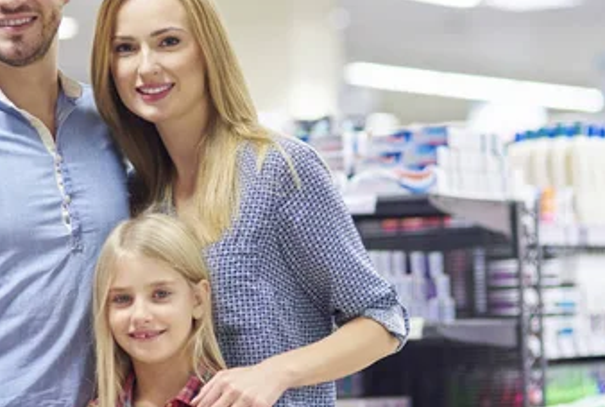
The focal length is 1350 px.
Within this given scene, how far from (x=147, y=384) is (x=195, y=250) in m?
0.23

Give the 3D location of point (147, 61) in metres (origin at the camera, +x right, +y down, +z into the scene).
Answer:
(-0.25, -0.23, 2.21)

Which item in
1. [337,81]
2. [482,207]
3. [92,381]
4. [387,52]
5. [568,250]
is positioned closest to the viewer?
[92,381]

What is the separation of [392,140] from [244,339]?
2266 mm

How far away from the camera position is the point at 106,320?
6.95 ft

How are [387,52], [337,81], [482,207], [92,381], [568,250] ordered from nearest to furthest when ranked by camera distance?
[92,381], [482,207], [568,250], [337,81], [387,52]

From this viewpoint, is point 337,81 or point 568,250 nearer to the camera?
point 568,250

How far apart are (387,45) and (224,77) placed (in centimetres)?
1288

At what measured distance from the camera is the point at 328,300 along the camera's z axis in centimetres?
228

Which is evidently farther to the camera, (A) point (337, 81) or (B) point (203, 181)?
(A) point (337, 81)

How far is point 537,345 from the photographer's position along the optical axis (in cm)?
464

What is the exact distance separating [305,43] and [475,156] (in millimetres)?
7079

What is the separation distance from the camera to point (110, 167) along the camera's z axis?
2.35m

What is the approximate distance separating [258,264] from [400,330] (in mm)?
260

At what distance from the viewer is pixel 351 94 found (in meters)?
17.4

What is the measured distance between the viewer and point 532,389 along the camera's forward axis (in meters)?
4.34

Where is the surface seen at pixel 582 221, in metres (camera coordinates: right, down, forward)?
(1.08, 0.07, 5.23)

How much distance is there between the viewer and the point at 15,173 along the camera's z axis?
2172 millimetres

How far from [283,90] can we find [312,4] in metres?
0.82

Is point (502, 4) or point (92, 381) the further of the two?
point (502, 4)

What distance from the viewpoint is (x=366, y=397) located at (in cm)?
449

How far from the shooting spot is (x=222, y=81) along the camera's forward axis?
7.41ft

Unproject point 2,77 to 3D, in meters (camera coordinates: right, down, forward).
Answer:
(-0.51, -0.21, 2.26)
